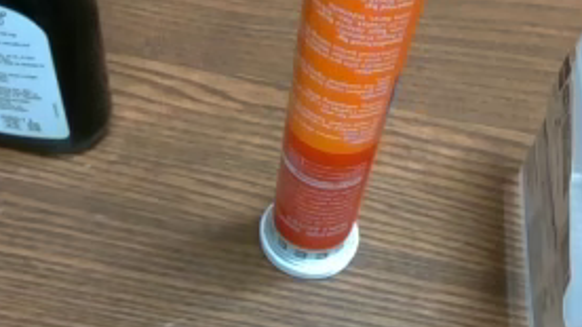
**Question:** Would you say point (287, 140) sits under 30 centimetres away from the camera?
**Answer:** yep

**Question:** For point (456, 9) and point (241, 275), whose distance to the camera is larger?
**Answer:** Point (456, 9), by depth.

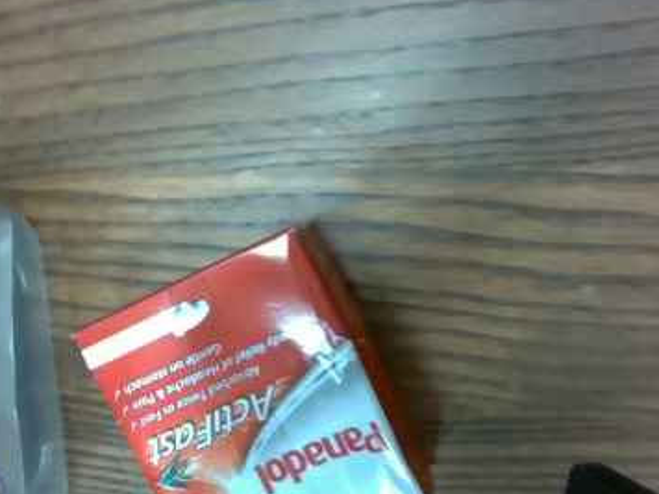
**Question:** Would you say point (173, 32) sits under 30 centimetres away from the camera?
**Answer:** yep

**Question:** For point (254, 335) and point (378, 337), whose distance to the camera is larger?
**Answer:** Point (378, 337), by depth.

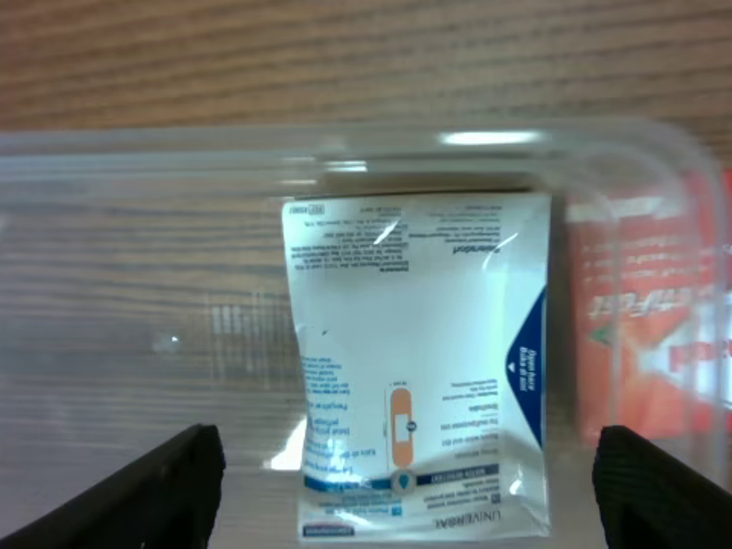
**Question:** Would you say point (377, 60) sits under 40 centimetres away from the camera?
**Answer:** yep

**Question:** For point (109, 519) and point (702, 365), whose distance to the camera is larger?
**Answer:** Point (702, 365), by depth.

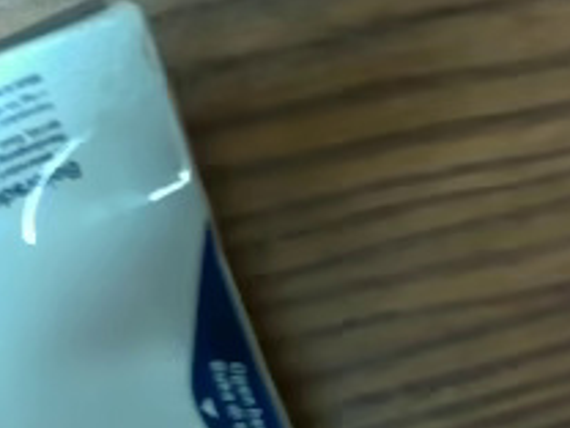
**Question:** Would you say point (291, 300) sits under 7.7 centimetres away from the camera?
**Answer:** nope

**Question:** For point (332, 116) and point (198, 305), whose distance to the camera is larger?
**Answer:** Point (332, 116), by depth.

